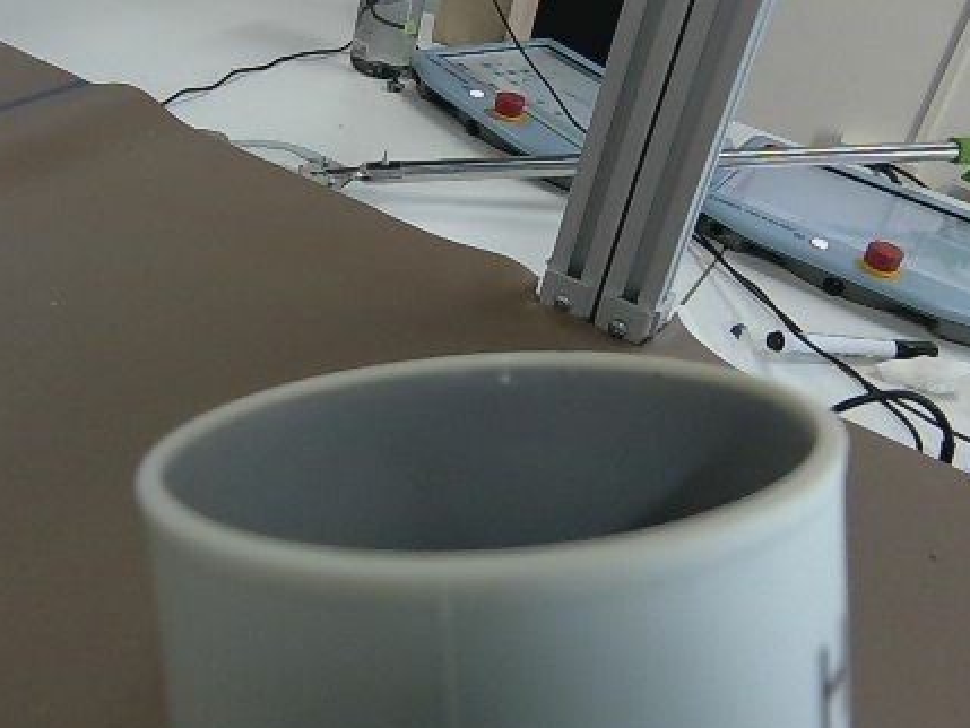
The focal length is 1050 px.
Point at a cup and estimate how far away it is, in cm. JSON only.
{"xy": [489, 573], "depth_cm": 8.9}
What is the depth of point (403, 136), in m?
1.010
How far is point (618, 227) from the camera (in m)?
0.532
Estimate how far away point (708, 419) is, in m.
0.161
